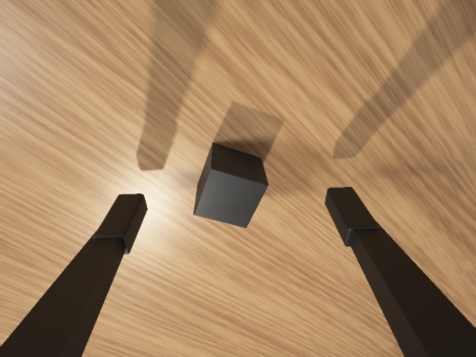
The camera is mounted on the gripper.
Right now, the block at (x=230, y=186) is 1.2 cm from the gripper tips.
Depth-wise, along the approach, the surface at (x=275, y=53) lies in front of the fingers by 1.5 cm.
The approach-axis offset between the TCP and the surface at (x=331, y=56) is 1.6 cm.
